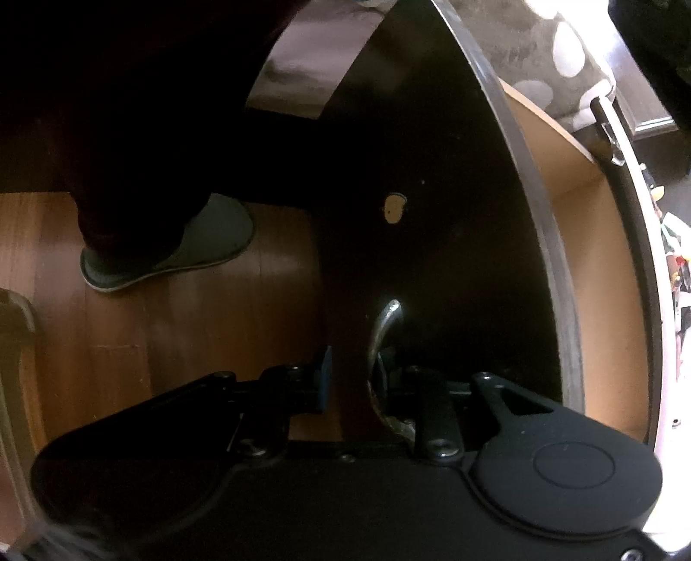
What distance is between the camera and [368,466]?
5.2 centimetres

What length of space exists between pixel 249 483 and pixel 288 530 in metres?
0.013

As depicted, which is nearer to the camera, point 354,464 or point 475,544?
point 475,544

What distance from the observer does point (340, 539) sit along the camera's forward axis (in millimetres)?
35

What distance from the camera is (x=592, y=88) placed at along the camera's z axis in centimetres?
29.8

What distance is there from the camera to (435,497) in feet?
0.141

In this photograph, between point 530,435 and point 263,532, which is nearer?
point 263,532

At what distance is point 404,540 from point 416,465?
0.018 m

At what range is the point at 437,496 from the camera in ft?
0.142

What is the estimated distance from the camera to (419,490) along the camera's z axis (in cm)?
4.5

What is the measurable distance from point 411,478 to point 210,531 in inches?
1.36

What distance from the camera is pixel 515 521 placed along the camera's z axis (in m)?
0.034

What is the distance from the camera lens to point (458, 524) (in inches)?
1.43

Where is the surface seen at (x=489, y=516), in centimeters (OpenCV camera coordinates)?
(2.2, 3.6, 3.7)

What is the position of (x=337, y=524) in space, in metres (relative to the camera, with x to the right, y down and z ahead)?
(-0.002, 0.036, 0.038)

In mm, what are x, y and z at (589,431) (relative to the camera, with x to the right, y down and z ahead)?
(55, 34, 53)

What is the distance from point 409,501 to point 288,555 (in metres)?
0.021

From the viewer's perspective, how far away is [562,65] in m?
0.267

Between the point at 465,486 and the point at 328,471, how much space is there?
2.4 cm
